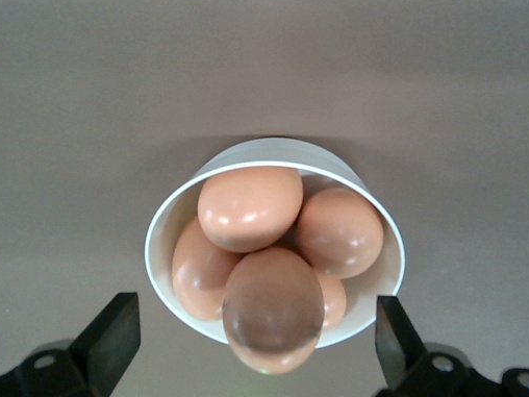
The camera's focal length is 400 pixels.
- the top egg seen at (x=273, y=306) camera range (centimetres): 15.2
- the top egg seen at (x=273, y=306) width across (centimetres): 4.1
